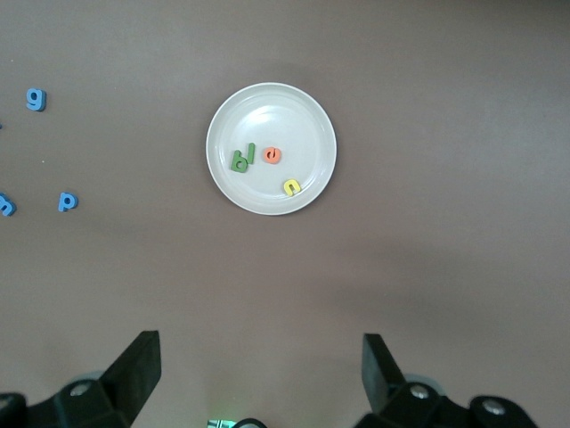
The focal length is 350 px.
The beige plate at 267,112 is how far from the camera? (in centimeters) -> Estimated at 53 centimeters.
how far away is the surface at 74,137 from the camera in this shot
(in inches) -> The surface at 74,137 sits about 22 inches away.
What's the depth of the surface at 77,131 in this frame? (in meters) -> Approximately 0.55 meters.
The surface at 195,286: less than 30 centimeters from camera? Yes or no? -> no
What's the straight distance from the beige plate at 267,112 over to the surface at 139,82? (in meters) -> Around 0.21 meters, point to point.
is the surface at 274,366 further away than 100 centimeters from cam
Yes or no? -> no
